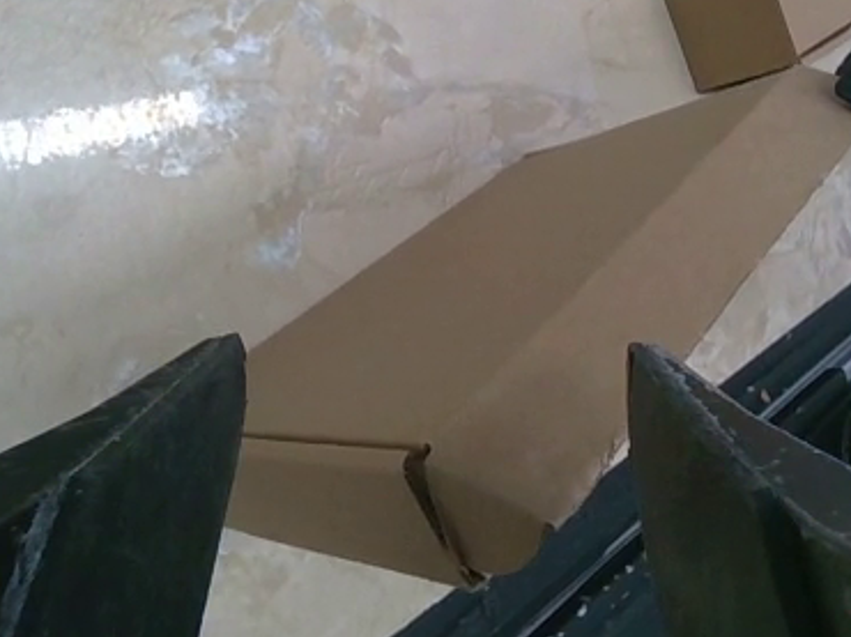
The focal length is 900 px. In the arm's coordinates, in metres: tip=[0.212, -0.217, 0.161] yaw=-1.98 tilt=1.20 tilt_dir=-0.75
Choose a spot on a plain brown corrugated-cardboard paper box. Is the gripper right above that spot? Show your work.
Plain brown corrugated-cardboard paper box: pixel (438, 410)
Where the gripper would land: (106, 388)
Gap right in the image: about 0.023 m
Gap up in the image: about -0.008 m
Image right, in the arm's axes = (cos(yaw), sin(yaw)) = (cos(-1.98), sin(-1.98)) = (-0.398, -0.917)
Image up, in the arm's axes = (-sin(yaw), cos(yaw)) = (0.917, -0.398)
Move = gap right * image right + gap up * image up = 0.023 * (-0.398, -0.917) + (-0.008) * (0.917, -0.398) = (-0.016, -0.018) m
Goal = tip + move = (0.212, -0.217) + (-0.016, -0.018) = (0.196, -0.235) m
Length of the move = sqrt((-0.016)^2 + (-0.018)^2) = 0.024 m
Lined up (within 0.02 m)? 0.024 >= 0.02, so no
